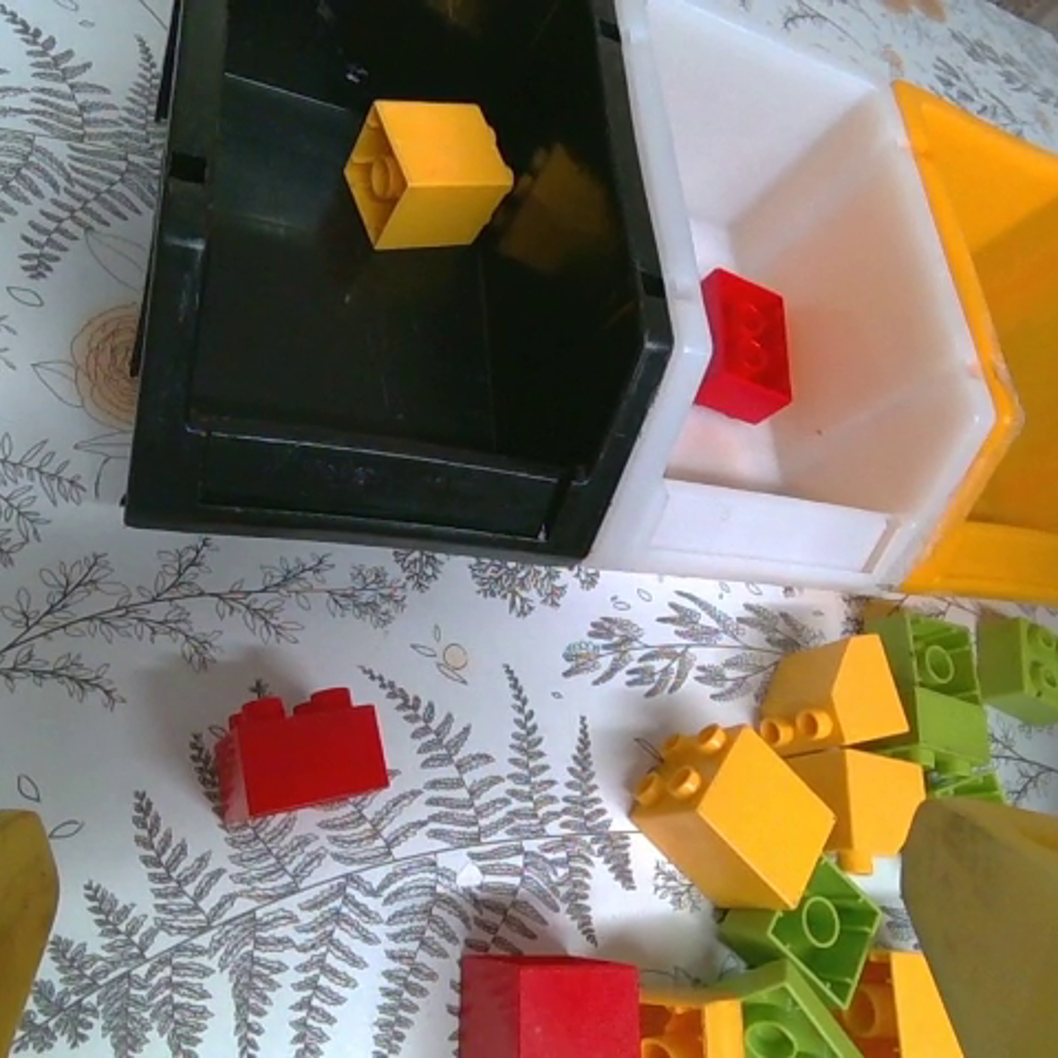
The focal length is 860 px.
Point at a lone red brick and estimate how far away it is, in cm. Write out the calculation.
Location: (300, 754)
Endpoints: (287, 708), (308, 805)
Size in the image = √((308 − 287)² + (805 − 708)²) = 99 px
Real size ≈ 2.1 cm
Distance = focal length × real size / size in the image = 860 × 2.1 / 99 = 18.2 cm
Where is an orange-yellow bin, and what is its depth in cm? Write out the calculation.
Location: (1050, 397)
Endpoints: (1026, 142), (1032, 603)
Size in the image = √((1032 − 1026)² + (603 − 142)²) = 461 px
Real size ≈ 18.3 cm
Distance = focal length × real size / size in the image = 860 × 18.3 / 461 = 34.1 cm
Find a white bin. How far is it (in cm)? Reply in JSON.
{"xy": [807, 199], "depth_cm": 32.7}
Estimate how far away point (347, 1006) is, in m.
0.200
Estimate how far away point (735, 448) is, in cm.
31.8
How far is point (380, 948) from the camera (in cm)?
20.8
